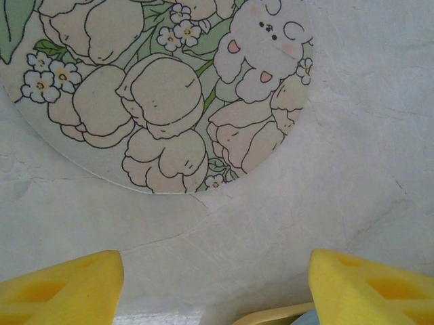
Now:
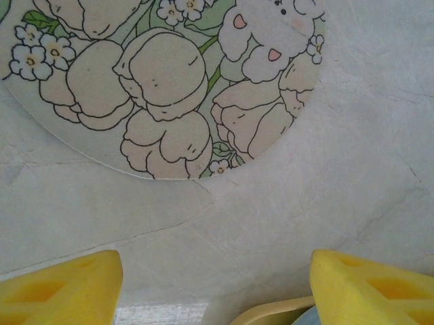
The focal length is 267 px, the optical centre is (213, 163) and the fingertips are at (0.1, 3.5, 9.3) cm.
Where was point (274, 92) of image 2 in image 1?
[265, 111]
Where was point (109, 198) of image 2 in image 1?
[111, 211]
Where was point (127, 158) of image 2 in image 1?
[128, 174]
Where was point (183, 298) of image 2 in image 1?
[180, 306]
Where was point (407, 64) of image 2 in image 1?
[391, 84]
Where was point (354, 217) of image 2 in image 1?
[343, 228]
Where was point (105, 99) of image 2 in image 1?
[108, 119]
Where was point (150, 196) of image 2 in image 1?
[149, 208]
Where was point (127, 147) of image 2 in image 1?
[128, 163]
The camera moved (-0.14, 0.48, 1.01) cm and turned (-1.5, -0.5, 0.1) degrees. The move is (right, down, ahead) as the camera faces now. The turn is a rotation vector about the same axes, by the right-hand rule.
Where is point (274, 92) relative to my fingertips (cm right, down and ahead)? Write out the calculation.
In image 1: (265, 111)
Lens distortion: small
Corrected for the turn = (265, 111) rotated by (1.5, 0.5, -0.1) degrees = (268, 104)
Shift in y = 104 − 92 = 12 px
Pixels from centre = 104 − 163 = -59 px
Depth = (focal length × move down − pixels from centre × move ahead) / shift = (267 × 0.48 − (-59) × 1.01) / 12 = (128.16 − (-59.59)) / 12 = 187.75 / 12 = 15.6 cm
Right of the camera = (x − centre x) × depth / focal length = (274 − 213) × 15.6 / 267 = 3.6 cm
Down from the camera = (y − centre y) × depth / focal length = (92 − 163) × 15.6 / 267 = -4.1 cm
Offset = (right, down, depth) − fingertips = (3.6, -4.1, 15.6) − (0.1, 3.5, 9.3) = (3.5, -7.6, 6.3) cm
Between the fingers? no
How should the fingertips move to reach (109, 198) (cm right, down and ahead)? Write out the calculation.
In image 1: (111, 211)
Lens distortion: small
Corrected for the turn = (111, 211) rotated by (1.5, 0.5, -0.1) degrees = (114, 204)
Shift in y = 204 − 198 = 6 px, too small to triangulate
Depth ≈ 14.0 cm
Right of the camera = (x − centre x) × depth / focal length = (109 − 213) × 14.0 / 267 = -5.5 cm
Down from the camera = (y − centre y) × depth / focal length = (198 − 163) × 14.0 / 267 = 1.8 cm
Offset = (right, down, depth) − fingertips = (-5.5, 1.8, 14.0) − (0.1, 3.5, 9.3) = (-5.6, -1.7, 4.7) cm
Between the fingers? no
